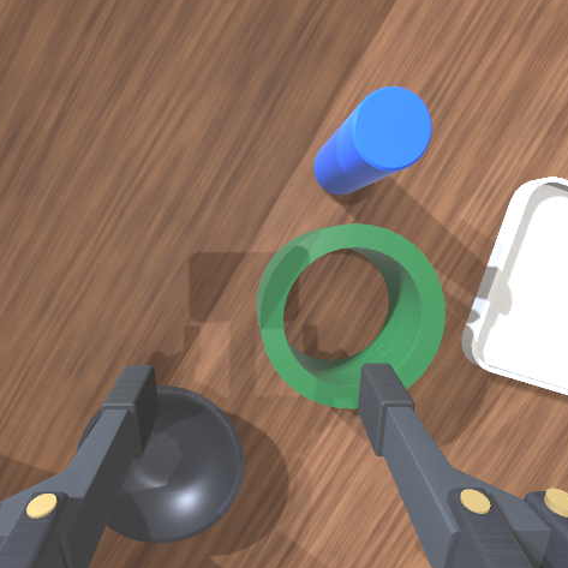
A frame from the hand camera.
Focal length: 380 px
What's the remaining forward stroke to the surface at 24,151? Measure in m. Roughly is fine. 0.15 m or so.
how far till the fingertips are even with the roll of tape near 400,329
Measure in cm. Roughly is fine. Roughly 11 cm.
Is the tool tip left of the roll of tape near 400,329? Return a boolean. true
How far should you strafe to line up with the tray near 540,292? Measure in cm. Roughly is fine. Close to 19 cm right.
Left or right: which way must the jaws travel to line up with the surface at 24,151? Left, judging by the image.
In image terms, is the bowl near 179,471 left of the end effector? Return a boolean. true
